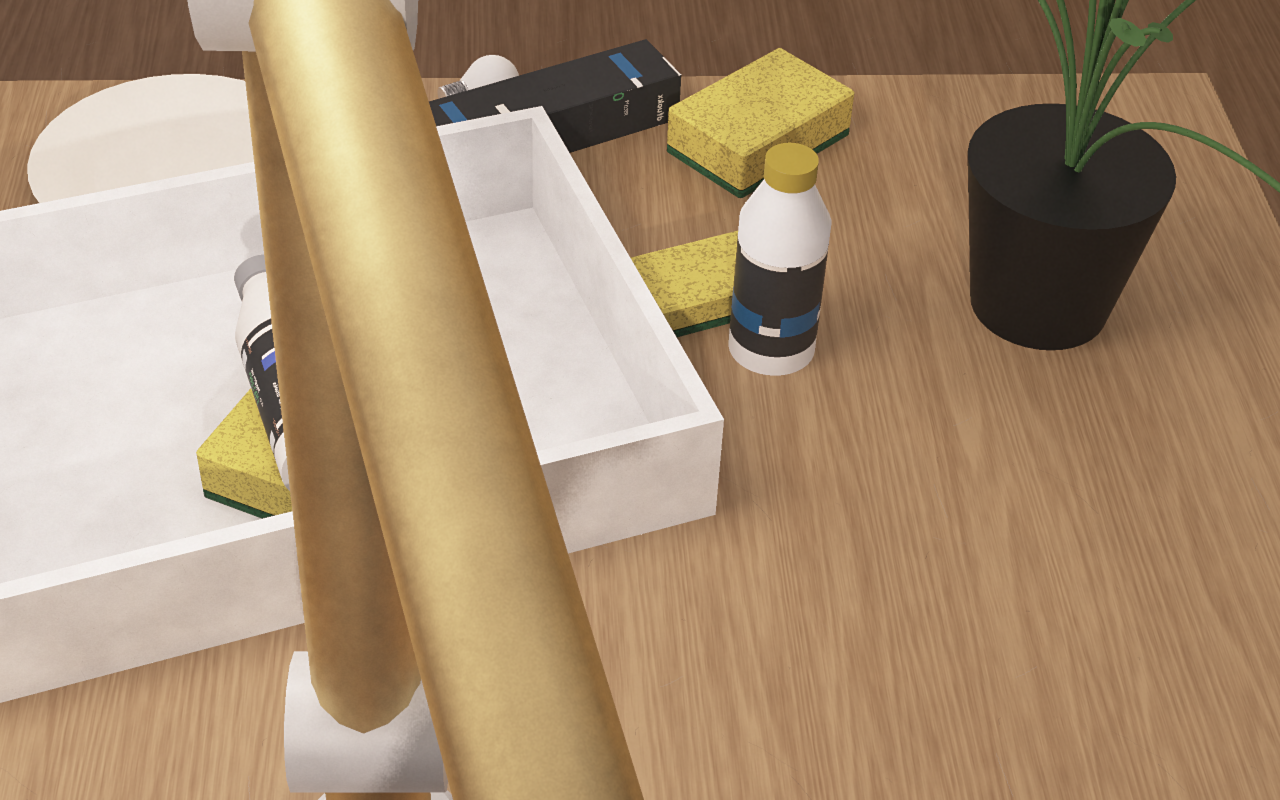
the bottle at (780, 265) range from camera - 43.3 in.
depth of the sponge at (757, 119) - 50.5 in.
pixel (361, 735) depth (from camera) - 31.0 in.
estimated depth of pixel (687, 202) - 50.3 in.
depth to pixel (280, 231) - 25.2 in.
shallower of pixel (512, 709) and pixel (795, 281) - Pixel (512, 709).
